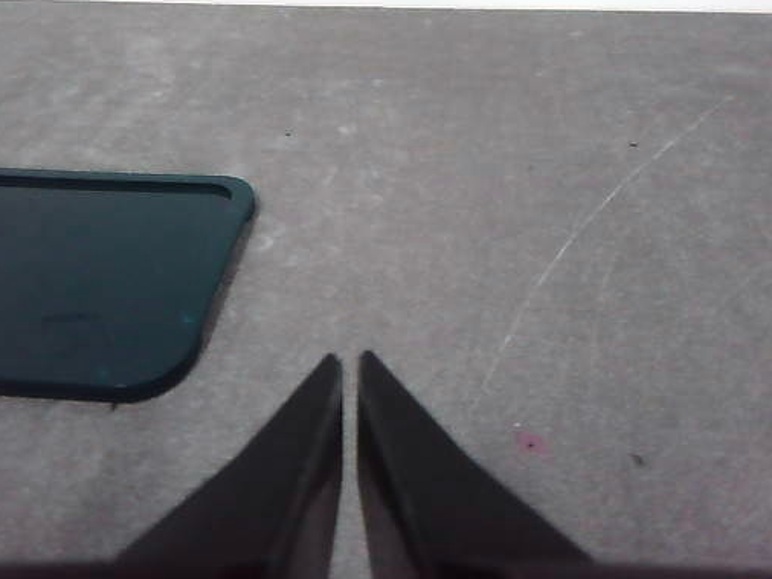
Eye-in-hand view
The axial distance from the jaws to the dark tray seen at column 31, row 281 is 18.8 centimetres.
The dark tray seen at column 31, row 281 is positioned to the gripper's left.
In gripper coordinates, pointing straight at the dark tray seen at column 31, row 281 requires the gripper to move down.
